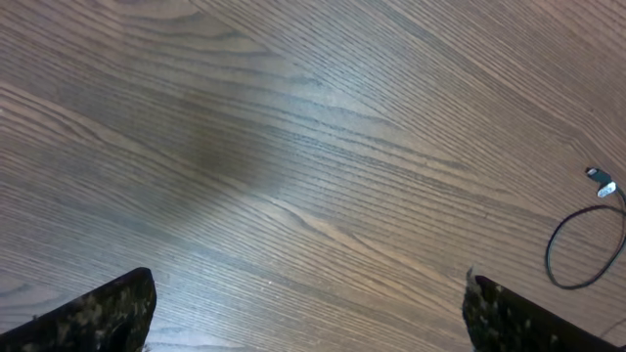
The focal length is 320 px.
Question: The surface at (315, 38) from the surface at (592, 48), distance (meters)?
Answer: Close to 0.311 m.

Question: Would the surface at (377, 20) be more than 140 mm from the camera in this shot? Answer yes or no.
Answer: Yes.

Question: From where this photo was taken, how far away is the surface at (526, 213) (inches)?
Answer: 14.9 in.

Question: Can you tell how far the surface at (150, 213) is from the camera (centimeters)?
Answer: About 29.2 cm from the camera.

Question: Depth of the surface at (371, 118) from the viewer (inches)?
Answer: 12.4 in or so.

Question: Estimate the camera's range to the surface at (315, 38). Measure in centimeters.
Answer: About 28.7 cm from the camera.

